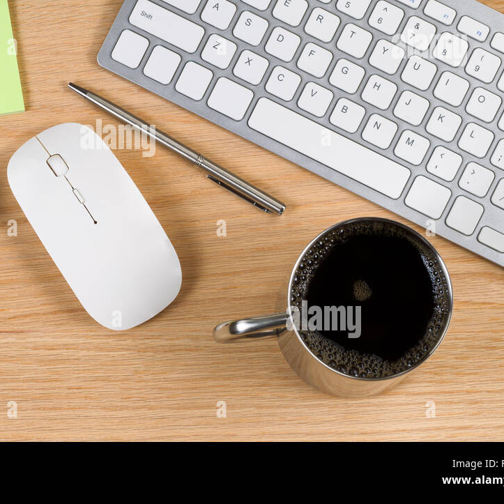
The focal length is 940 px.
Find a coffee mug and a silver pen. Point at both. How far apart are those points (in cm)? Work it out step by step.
Coffee mug: at (358, 308), depth ≈ 45.1 cm
Silver pen: at (189, 154), depth ≈ 50.1 cm
Gap in the image plane ≈ 10.7 cm
Depth gap = 50.1 − 45.1 = 5.0 cm
Straight-line distance = √(gap in the image plane² + depth gap²) = √(10.7² + 5.0²) = 11.8 cm
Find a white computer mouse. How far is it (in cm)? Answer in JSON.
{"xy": [94, 226], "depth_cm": 49.0}
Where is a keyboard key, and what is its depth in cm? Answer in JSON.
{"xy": [329, 148], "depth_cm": 49.9}
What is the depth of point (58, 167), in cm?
49.2
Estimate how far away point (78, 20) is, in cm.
51.5
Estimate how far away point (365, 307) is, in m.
0.45
